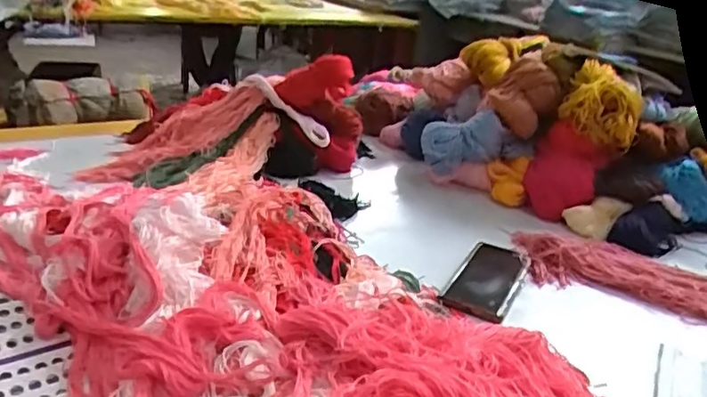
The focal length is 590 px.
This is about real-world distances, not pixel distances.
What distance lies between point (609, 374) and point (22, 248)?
641 millimetres

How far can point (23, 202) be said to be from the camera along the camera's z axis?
806mm

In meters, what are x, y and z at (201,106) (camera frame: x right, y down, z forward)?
(-0.273, -0.165, 1.063)

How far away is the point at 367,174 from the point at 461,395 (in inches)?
26.73

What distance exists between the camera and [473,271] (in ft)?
2.41

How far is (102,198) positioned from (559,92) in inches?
27.79

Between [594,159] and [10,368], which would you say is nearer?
[10,368]

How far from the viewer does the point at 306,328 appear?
498 millimetres

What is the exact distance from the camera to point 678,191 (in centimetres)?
89.8

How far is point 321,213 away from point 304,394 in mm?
380

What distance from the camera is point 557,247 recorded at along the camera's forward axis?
2.535 ft

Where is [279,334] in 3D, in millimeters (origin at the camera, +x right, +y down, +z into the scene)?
(-63, 116, 504)

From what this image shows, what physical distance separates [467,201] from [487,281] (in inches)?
11.18

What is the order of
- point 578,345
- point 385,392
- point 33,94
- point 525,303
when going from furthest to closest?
point 33,94, point 525,303, point 578,345, point 385,392

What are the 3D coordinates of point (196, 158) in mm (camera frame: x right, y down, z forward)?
(-249, -63, 937)

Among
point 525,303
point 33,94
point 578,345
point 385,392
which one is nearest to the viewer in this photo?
point 385,392

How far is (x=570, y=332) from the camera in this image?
25.17 inches

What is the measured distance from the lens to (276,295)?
0.57 m

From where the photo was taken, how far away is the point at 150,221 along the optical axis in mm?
610

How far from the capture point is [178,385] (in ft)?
1.53

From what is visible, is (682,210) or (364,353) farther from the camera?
(682,210)

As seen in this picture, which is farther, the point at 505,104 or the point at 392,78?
the point at 392,78

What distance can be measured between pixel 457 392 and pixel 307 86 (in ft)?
2.28
